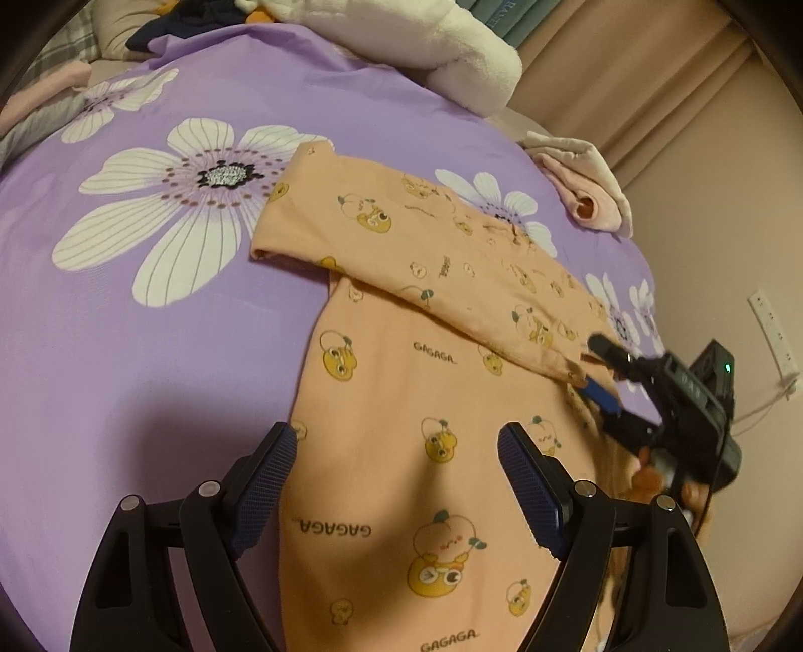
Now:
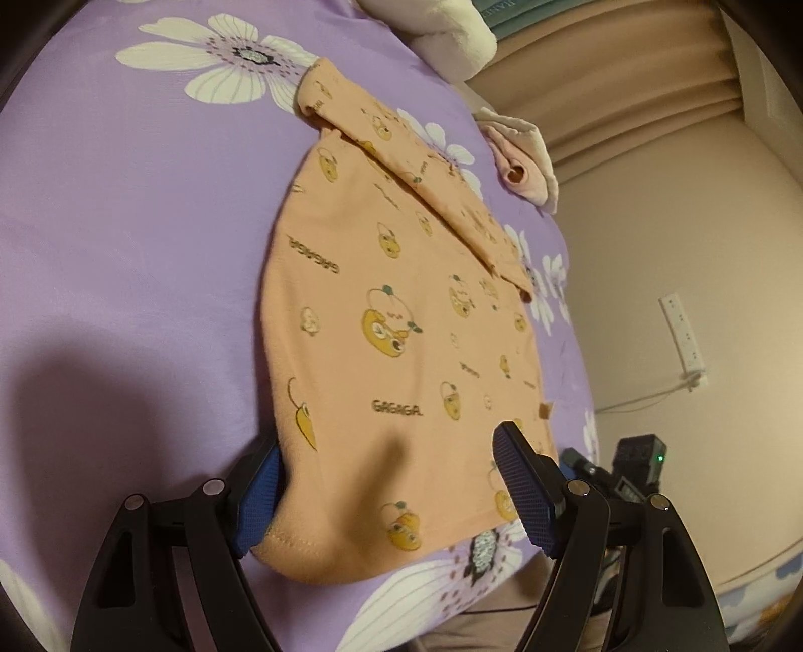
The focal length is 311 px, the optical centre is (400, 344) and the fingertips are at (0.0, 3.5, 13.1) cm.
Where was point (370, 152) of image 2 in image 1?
[397, 294]
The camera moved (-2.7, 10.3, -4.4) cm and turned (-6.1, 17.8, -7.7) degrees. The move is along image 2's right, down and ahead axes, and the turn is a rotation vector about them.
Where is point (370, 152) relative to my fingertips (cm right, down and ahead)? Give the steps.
Same point in image 1: (397, 294)
Lens distortion: too large to triangulate
Estimated depth: about 23.1 cm
Right of the camera: about -2.6 cm
Down from the camera: about -16.7 cm
Offset = (right, down, depth) - fingertips = (-2.6, -16.7, 23.1) - (0.0, 3.5, 13.1) = (-2.6, -20.2, 10.0) cm
Would closing now pinch that exact spot? no
